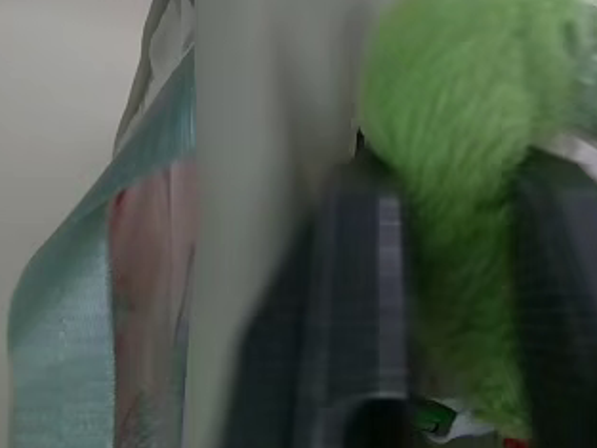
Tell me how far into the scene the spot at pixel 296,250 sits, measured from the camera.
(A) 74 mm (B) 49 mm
A
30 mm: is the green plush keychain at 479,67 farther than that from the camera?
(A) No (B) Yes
B
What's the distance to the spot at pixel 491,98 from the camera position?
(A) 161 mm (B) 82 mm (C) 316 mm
B
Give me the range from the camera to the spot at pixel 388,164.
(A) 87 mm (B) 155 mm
A
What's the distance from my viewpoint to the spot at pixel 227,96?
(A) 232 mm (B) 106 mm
B
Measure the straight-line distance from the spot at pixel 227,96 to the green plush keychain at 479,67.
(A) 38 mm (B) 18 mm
A
